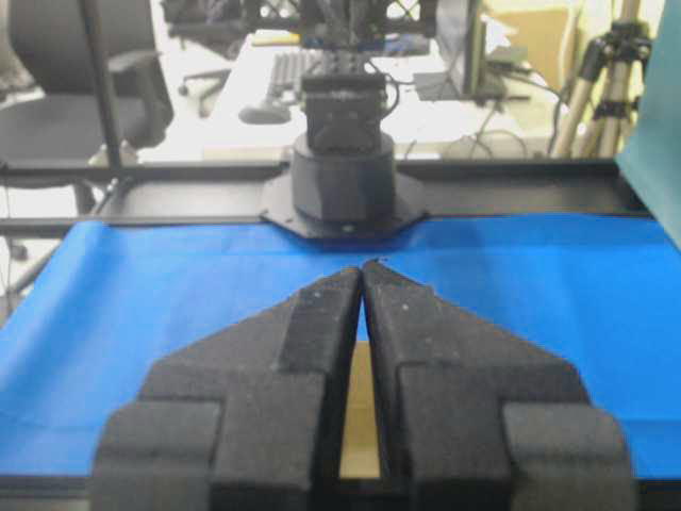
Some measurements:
Query: Which sits in front relative to the camera, the surface at column 153, row 77 or the surface at column 186, row 276?
Options: the surface at column 186, row 276 | the surface at column 153, row 77
Result: the surface at column 186, row 276
Query: What is the distance between the surface at column 186, row 276 and the surface at column 675, row 405, measured point to point?
Options: 61.9 cm | 38.7 cm
Result: 38.7 cm
Query: Give the depth of the surface at column 675, row 405 relative to the camera.
Options: 42.9 cm | 22.3 cm | 11.6 cm
Result: 42.9 cm
